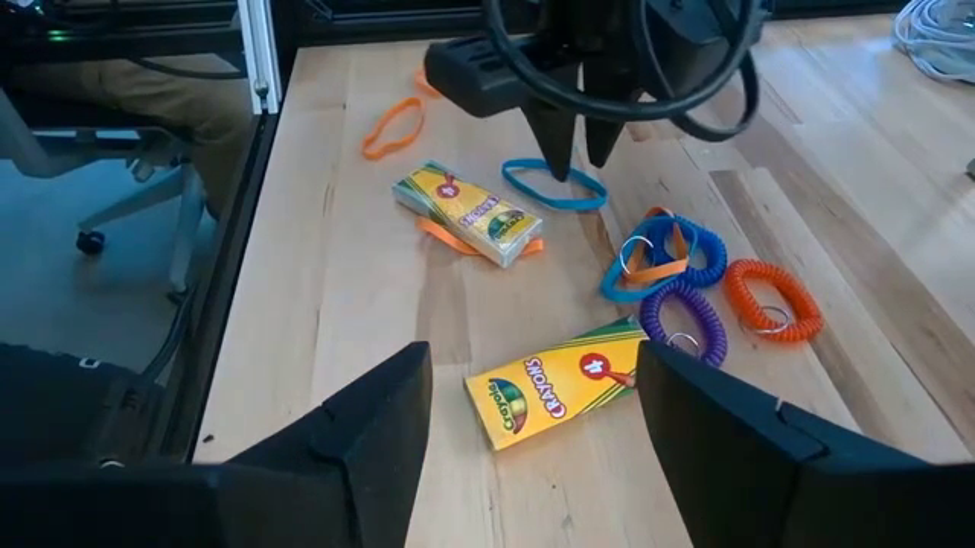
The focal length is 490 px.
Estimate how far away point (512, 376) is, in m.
0.24
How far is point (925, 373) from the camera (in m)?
0.25
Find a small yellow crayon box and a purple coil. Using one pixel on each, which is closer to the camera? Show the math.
Small yellow crayon box: at (550, 387), depth ≈ 23.6 cm
Purple coil: at (706, 317), depth ≈ 27.0 cm
Comparison: 23.6 < 27.0
Closer to the camera: small yellow crayon box
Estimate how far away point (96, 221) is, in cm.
136.8
